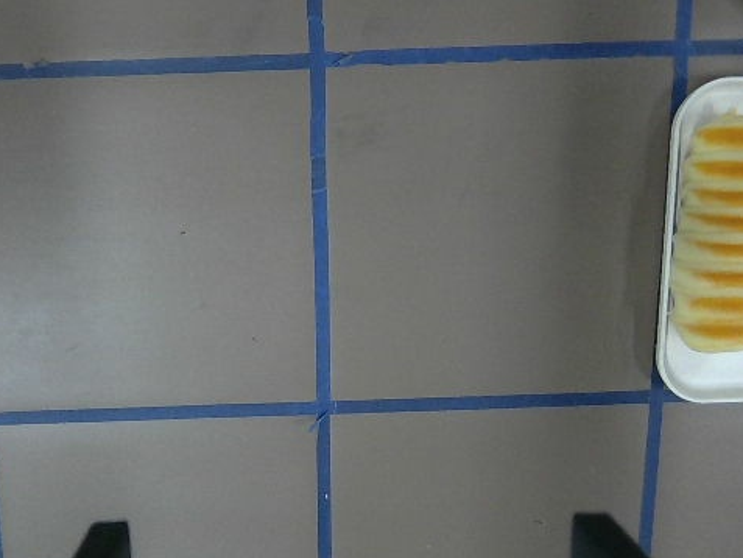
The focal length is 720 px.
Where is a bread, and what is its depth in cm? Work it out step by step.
Position in the image: (723, 265)
Endpoints: (720, 351), (738, 114)
Size in pixels = √((738 − 720)² + (351 − 114)²) = 238 px
Actual size ≈ 15.1 cm
Depth = focal length × actual size ÷ size in pixels = 720 × 15.1 ÷ 238 = 45.7 cm
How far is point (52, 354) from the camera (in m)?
0.510
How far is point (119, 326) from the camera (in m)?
0.506
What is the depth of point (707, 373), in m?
0.512
